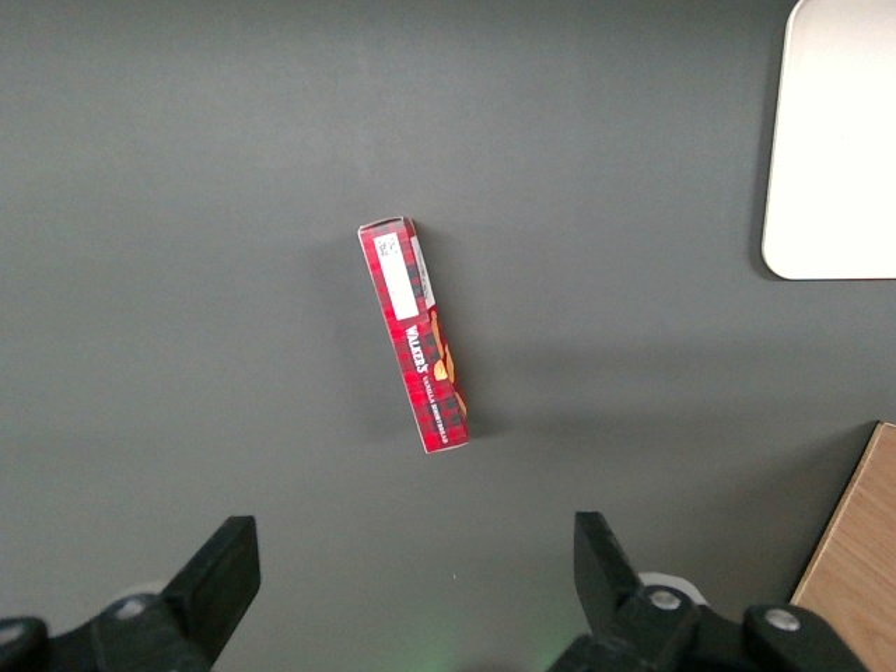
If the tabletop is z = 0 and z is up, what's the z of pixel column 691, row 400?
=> Approx. 0.0 cm.
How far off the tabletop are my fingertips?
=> Approx. 41.9 cm.
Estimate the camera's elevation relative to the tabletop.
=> Approx. 56.6 cm.
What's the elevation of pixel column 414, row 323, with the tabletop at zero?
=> Approx. 9.8 cm.
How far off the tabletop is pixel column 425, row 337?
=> Approx. 9.6 cm.
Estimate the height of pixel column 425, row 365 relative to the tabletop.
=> Approx. 9.6 cm.
